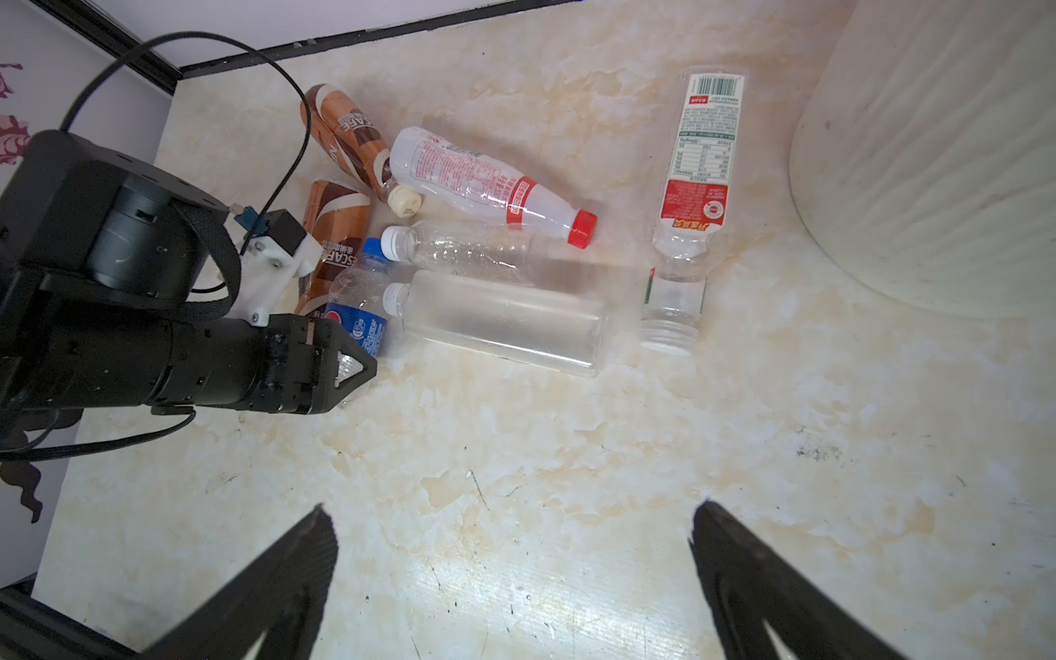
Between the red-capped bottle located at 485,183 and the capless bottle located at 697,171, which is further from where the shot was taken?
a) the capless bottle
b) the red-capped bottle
b

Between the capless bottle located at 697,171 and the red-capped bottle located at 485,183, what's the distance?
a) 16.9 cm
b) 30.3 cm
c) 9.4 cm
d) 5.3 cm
a

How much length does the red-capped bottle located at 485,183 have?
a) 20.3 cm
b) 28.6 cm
a

